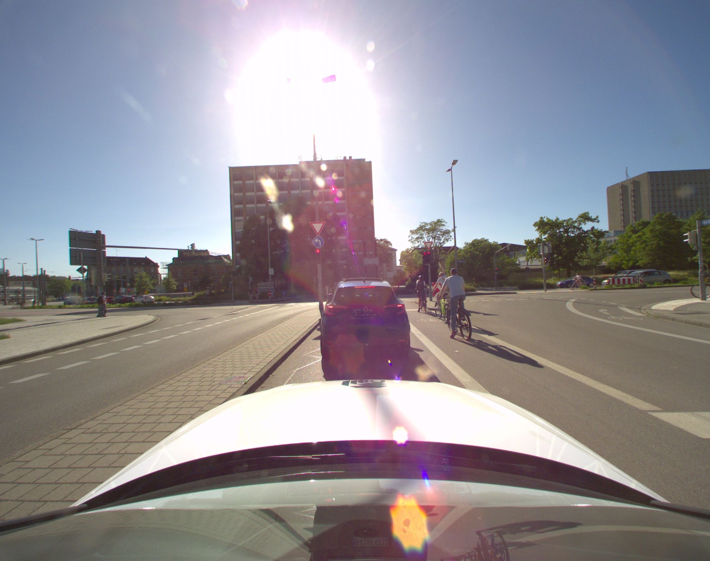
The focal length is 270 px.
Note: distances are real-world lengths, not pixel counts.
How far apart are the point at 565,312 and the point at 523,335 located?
5822mm

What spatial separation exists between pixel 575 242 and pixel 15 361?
186 feet

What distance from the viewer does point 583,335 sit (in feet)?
22.6

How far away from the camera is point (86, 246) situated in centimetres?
1891

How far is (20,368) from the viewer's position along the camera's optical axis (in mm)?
5763

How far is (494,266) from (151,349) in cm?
4584

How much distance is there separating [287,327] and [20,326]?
707 inches

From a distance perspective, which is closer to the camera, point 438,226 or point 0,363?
point 0,363

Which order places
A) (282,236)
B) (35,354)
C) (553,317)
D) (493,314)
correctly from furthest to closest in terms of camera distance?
1. (282,236)
2. (493,314)
3. (553,317)
4. (35,354)

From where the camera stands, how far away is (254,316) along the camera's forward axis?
13.0 metres

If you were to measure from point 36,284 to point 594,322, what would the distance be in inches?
3600

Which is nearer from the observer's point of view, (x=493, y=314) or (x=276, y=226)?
(x=493, y=314)

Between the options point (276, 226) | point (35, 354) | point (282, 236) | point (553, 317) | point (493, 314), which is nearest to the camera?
point (35, 354)

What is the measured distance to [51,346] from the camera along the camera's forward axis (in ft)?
25.7

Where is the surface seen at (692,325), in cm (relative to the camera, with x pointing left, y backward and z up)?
(-955, -764, -133)

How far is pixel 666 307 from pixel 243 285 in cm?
7030

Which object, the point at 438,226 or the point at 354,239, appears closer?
the point at 438,226

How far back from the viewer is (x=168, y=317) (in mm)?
16086

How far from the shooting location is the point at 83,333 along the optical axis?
10.4m

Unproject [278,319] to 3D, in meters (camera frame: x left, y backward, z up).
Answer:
(3.45, -11.24, -1.70)

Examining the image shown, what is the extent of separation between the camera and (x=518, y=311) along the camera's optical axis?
38.3ft

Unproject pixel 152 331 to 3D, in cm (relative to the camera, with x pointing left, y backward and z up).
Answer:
(787, -1009, -197)

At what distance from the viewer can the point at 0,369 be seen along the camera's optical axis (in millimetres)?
5812
